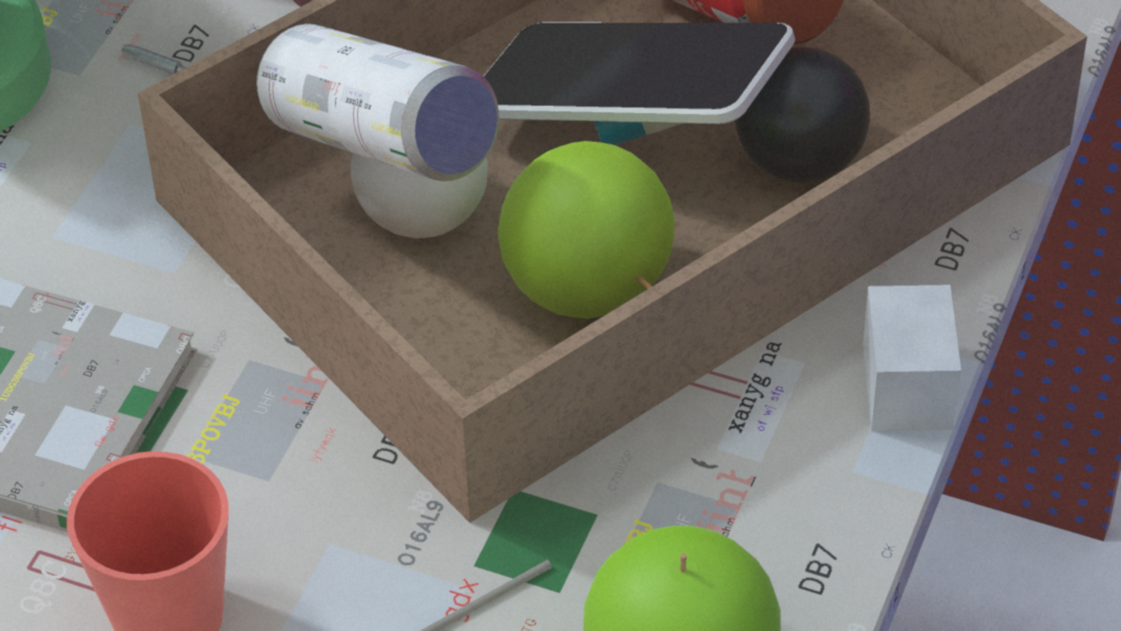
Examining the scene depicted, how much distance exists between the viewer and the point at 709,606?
1218 mm

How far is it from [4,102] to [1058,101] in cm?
52.8

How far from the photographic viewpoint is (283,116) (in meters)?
1.409

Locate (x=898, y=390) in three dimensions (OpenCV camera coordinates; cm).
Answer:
(15.4, 3.4, 135.1)

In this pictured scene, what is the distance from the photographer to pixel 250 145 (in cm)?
148.8

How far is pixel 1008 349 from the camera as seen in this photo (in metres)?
2.280

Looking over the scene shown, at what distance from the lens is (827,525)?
1.338 meters

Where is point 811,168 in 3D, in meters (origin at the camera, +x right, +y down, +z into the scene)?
(0.122, -0.071, 1.441)

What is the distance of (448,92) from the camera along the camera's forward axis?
132.7 centimetres

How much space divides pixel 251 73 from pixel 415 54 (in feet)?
0.437

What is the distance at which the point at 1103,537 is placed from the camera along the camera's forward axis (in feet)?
7.873

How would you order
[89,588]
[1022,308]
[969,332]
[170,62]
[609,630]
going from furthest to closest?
[1022,308] → [170,62] → [969,332] → [89,588] → [609,630]

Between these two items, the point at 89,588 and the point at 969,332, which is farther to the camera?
the point at 969,332

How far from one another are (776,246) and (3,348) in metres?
0.367

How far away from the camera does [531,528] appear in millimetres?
1340

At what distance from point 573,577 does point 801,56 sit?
0.293m

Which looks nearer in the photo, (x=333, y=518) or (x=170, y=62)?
(x=333, y=518)
